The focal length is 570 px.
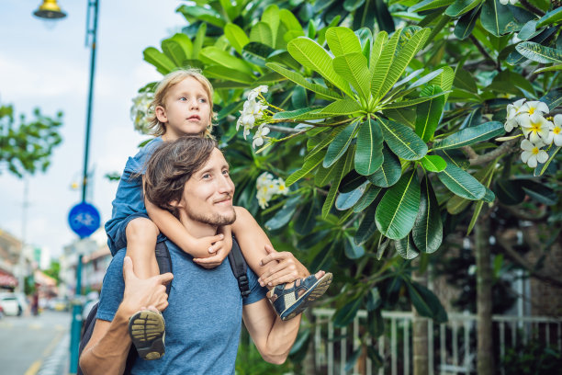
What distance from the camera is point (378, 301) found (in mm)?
3713

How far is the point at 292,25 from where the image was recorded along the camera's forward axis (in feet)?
9.59

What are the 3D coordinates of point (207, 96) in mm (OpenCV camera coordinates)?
(-280, -346, 2158)

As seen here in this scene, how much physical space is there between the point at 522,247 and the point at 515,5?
5459 millimetres

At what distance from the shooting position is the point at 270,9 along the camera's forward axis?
2.86m

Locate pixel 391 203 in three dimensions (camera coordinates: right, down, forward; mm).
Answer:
(388, 56, 2000)

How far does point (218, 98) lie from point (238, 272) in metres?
1.51

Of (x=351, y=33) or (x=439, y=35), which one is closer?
(x=351, y=33)

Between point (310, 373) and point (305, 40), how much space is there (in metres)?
4.71

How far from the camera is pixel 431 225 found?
208 cm

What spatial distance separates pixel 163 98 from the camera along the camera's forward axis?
2160 mm

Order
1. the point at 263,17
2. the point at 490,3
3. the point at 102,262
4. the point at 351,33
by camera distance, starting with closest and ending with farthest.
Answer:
the point at 351,33 → the point at 490,3 → the point at 263,17 → the point at 102,262

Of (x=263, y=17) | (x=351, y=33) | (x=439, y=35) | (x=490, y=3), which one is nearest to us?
(x=351, y=33)

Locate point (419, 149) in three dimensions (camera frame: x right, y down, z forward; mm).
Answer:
(461, -127, 1902)

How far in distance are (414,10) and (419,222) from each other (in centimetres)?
95

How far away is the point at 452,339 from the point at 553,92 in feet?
17.2

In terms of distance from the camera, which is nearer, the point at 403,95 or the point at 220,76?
the point at 403,95

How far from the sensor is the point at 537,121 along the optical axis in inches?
79.7

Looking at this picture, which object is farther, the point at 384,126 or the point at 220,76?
the point at 220,76

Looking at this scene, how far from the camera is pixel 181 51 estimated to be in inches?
117

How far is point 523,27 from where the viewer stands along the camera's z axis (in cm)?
217

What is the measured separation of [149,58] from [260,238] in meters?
1.43

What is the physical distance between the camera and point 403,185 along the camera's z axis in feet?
6.72
